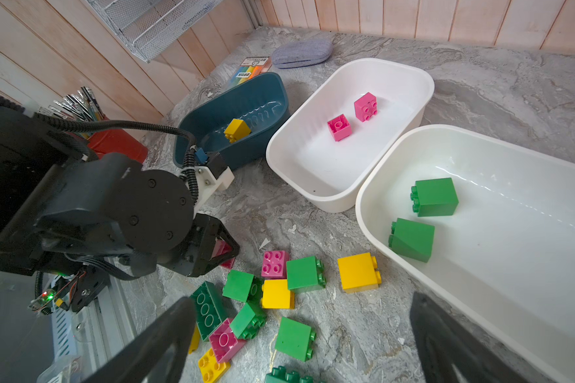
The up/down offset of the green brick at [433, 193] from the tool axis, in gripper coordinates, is 39 millimetres down.
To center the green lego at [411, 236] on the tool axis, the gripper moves 127 millimetres to the right and 72 millimetres down.
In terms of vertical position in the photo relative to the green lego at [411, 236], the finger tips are further down.
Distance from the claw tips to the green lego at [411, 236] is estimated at 194 millimetres.
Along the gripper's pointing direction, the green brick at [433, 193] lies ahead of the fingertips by 160 millimetres.
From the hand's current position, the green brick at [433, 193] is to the right.
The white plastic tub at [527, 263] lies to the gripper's right.
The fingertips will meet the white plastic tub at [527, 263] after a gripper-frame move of 235 millimetres to the right, 82 millimetres down and 100 millimetres forward.
